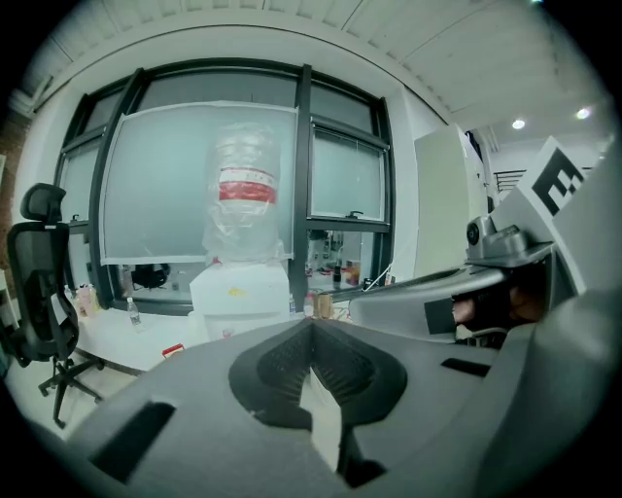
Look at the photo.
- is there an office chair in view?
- Yes, a black one on the left.
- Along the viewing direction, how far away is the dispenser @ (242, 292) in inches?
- Looks like 15.2 inches.
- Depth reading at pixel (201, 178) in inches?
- It's roughly 31.1 inches from the lens.
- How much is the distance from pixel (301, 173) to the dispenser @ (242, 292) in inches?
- My estimate is 34.6 inches.
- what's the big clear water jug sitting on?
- A white dispenser-like base.
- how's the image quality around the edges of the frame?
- It's a fisheye view, with the corners dark and the edges curved.
